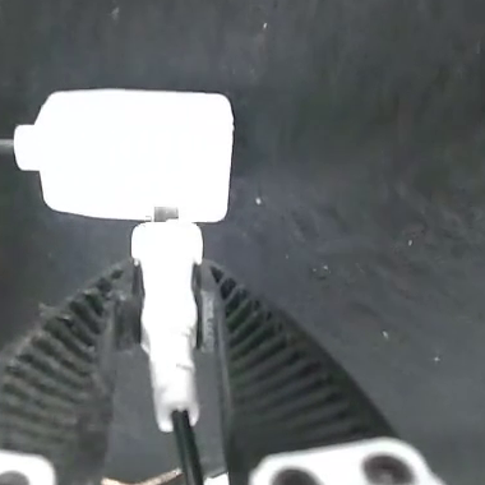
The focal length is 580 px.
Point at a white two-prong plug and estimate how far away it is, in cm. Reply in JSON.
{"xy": [170, 323], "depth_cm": 12.1}
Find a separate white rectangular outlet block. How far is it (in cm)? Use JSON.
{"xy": [137, 151], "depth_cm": 14.1}
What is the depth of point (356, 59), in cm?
14.5
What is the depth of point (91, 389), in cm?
9.2
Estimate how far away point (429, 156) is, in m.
0.16
